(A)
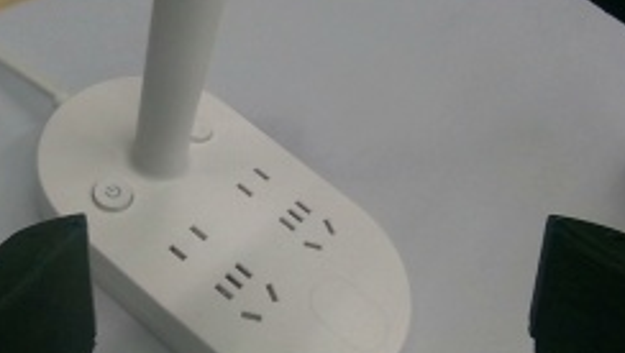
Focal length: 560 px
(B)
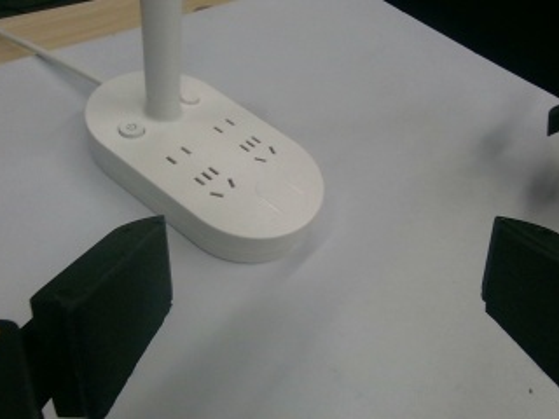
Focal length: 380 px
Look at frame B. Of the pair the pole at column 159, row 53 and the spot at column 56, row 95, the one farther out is the spot at column 56, row 95.
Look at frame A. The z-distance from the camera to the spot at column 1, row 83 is 0.269 m.
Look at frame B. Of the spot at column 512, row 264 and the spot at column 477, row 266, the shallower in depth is the spot at column 512, row 264.
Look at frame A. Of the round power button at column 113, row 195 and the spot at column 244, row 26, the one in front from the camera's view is the round power button at column 113, row 195.
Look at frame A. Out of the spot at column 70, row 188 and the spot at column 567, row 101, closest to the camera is the spot at column 70, row 188.
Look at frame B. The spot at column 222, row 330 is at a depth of 0.215 m.
